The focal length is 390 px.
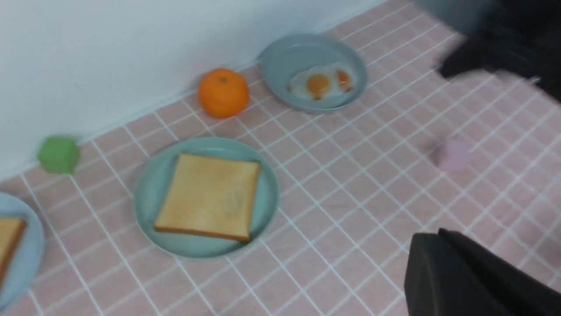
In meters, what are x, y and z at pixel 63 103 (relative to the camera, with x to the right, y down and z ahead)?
(-0.282, -0.076, 0.511)

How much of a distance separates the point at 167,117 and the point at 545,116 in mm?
654

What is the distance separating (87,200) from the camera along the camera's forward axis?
51.8 cm

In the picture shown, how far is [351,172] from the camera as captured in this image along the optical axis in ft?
1.94

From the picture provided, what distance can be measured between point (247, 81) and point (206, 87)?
11.1 cm

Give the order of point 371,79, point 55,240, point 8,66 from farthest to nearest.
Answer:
point 371,79 → point 55,240 → point 8,66

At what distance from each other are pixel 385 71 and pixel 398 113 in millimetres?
103

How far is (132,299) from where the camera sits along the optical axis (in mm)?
451

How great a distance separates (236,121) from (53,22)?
0.28 meters

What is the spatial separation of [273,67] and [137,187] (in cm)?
32.1

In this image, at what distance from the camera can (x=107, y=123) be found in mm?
585

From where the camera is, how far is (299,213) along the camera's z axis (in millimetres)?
541

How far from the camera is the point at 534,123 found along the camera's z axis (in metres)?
0.70

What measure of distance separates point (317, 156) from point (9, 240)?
406 mm

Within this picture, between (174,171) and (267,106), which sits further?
(267,106)

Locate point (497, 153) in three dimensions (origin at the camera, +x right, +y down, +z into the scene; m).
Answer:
(0.347, -0.015, 0.646)

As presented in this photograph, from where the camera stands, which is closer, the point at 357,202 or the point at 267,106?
the point at 357,202

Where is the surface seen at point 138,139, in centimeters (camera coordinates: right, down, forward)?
(-21.3, -3.5, 58.5)

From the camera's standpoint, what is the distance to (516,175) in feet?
2.05

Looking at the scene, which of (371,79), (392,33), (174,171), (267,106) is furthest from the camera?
(392,33)

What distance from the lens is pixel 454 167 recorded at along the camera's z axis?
1.977 ft

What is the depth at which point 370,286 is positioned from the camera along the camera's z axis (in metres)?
0.49

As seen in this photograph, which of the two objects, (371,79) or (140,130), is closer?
(140,130)
